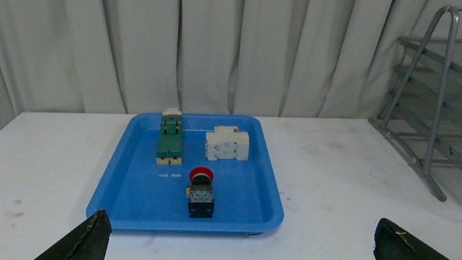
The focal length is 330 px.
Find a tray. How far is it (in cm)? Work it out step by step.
Location: (138, 191)
Edges: (105, 170), (274, 176)
Size in pixels = √((274 - 105)² + (176 - 170)²) = 169 px
Real size ≈ 26.2 cm
Distance from the camera = focal length · real size / size in pixels = 330 · 26.2 / 169 = 51.2 cm
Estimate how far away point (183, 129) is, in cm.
68.6
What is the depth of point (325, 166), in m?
0.59
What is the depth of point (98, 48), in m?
0.66
